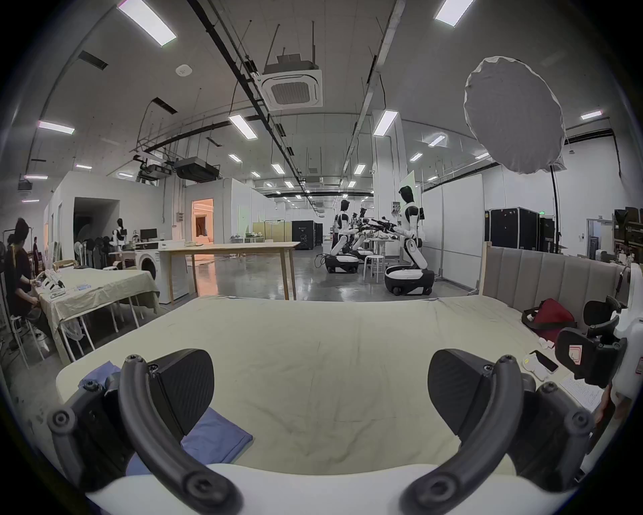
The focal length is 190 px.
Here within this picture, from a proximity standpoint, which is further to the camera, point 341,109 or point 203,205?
point 203,205

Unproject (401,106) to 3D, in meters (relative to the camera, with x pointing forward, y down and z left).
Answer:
(4.334, -4.709, -2.465)

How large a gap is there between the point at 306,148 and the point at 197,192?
4.848 meters

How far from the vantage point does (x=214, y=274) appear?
13.781 ft

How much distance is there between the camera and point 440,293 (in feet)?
7.810

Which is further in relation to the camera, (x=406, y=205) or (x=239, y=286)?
(x=239, y=286)

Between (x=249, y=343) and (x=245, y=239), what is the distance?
22.422 ft

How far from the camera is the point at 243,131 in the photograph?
363.0cm

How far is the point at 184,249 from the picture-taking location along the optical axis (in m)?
1.830

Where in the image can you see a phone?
(546, 361)

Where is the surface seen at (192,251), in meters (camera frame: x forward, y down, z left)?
(1.818, -0.072, 1.442)

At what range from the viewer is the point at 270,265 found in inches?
210.76

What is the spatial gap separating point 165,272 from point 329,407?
2.535 m

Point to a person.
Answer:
(17,265)

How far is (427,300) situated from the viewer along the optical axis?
3.413 ft

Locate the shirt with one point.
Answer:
[216,440]

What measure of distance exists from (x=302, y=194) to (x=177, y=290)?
6611 millimetres

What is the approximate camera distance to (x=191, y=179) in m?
5.575

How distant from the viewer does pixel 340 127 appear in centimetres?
586.6
